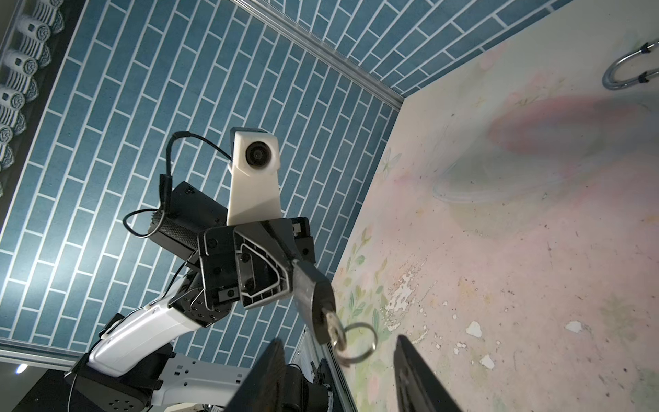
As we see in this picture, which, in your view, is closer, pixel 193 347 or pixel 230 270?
pixel 230 270

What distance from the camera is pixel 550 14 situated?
14.74 inches

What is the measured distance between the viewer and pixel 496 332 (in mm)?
274

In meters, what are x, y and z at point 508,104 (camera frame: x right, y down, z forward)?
(0.279, -0.168, 0.373)

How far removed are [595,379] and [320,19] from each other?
77.4 centimetres

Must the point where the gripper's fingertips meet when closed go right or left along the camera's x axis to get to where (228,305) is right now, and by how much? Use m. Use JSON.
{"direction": "left", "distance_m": 0.084}

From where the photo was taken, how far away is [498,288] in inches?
11.35

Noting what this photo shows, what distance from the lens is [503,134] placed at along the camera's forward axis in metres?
0.36

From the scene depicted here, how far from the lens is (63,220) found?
58.8 centimetres

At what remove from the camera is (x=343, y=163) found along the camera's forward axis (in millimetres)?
774

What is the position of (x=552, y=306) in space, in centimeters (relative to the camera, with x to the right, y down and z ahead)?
(22.1, 8.6, 23.6)

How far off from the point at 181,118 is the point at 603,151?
819 mm

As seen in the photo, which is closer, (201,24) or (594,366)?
(594,366)

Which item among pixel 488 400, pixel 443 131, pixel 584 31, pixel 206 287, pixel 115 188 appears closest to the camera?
pixel 206 287

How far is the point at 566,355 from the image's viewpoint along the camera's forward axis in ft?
0.70

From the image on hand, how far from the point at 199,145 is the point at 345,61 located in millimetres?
490

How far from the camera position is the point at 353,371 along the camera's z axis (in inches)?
19.46

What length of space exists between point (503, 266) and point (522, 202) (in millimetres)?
82

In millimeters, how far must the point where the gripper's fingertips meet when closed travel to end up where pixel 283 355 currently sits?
21

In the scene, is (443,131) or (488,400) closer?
(488,400)

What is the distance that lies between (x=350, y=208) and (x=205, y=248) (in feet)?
2.14

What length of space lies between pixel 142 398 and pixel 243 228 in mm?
367

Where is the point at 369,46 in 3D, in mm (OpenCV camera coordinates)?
(92, -421, 618)

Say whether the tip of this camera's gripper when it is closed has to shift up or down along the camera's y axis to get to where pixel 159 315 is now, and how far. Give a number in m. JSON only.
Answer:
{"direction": "down", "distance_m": 0.057}

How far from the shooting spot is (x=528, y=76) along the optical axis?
358 millimetres

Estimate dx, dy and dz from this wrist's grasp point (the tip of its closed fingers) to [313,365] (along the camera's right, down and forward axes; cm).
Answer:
(-5.7, 31.8, 51.5)

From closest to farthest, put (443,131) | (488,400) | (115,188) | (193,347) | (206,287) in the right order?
(206,287) → (488,400) → (443,131) → (115,188) → (193,347)
